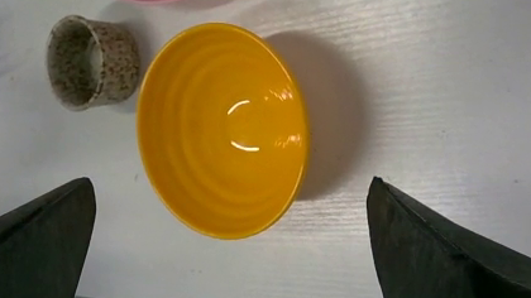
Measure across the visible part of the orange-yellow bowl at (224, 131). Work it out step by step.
Actual span ≈ 12.5 cm
Edges: (223, 24), (223, 238)
Span in pixels = 238 - 24 = 214 px
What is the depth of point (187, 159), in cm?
33.3
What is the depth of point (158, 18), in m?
0.37
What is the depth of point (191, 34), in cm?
29.3
